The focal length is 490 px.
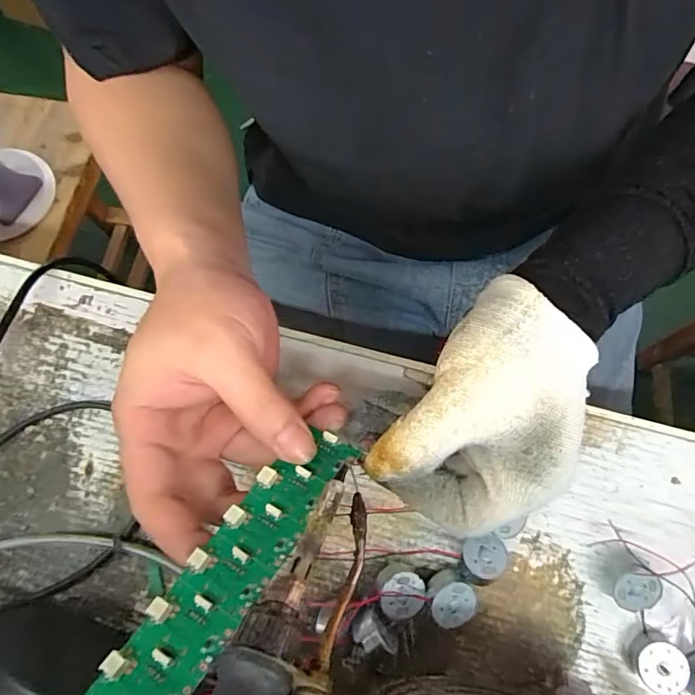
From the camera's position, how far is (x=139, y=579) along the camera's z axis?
0.28m

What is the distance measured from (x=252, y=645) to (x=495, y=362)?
0.413 feet

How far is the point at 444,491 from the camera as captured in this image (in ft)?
0.68

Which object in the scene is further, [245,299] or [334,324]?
[334,324]

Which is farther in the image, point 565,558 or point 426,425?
point 565,558

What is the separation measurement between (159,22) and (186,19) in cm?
2.9

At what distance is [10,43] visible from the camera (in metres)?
1.27

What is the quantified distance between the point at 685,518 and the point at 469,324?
17.4 centimetres

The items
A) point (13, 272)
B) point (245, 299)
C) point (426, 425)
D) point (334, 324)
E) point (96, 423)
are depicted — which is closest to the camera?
point (426, 425)

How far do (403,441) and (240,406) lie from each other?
71mm

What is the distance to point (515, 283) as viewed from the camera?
20.5cm

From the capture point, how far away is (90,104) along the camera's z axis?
33.5 cm

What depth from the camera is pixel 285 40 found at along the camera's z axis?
280 millimetres

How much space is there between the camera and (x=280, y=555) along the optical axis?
198 mm

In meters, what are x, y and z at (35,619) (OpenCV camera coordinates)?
(-0.161, 0.143, 0.277)

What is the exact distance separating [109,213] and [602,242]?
3.326 feet

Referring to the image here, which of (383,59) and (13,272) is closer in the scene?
(383,59)

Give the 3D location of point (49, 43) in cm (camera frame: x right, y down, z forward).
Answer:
(-73.4, -75.9, 132.1)

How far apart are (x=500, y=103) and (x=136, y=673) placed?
0.31 metres

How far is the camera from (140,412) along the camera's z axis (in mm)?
221

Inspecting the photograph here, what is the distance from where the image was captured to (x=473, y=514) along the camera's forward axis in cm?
20.3

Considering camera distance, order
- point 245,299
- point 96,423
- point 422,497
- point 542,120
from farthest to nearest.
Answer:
point 96,423, point 542,120, point 245,299, point 422,497

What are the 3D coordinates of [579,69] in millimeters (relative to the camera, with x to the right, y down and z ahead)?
(118, -140, 236)
